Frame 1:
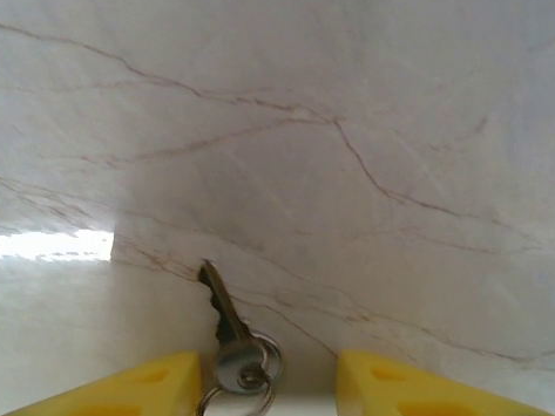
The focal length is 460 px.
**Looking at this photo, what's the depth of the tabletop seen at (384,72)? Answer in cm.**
about 7.3 cm

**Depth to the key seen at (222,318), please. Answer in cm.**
about 8.9 cm

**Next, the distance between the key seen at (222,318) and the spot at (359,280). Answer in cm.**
about 2.7 cm

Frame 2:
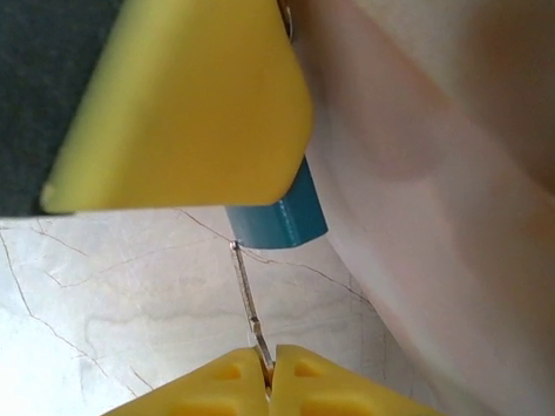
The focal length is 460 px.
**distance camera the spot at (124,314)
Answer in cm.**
about 13.9 cm

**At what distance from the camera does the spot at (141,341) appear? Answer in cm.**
about 13.7 cm

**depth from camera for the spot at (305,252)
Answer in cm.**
about 14.6 cm

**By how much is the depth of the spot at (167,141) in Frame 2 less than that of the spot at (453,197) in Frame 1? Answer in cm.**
4.1 cm

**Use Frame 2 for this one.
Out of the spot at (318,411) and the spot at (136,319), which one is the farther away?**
the spot at (136,319)

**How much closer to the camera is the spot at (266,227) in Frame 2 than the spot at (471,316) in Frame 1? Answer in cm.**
2.0 cm

